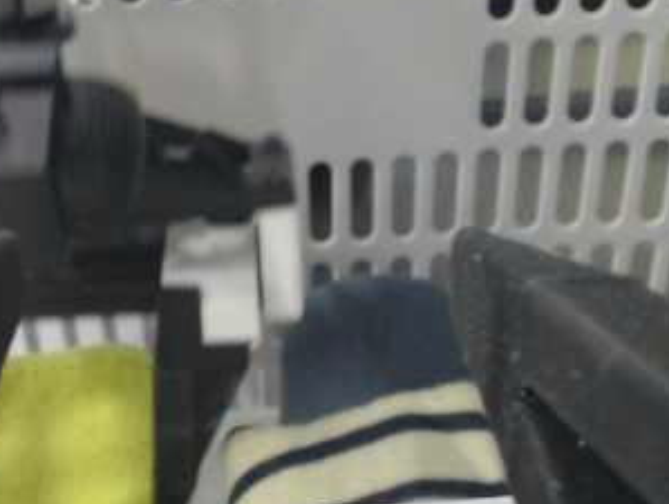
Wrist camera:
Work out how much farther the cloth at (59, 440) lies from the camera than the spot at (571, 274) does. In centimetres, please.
23.4 centimetres

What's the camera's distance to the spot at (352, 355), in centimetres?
43.5 centimetres

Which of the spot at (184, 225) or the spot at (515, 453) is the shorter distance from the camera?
The spot at (515, 453)

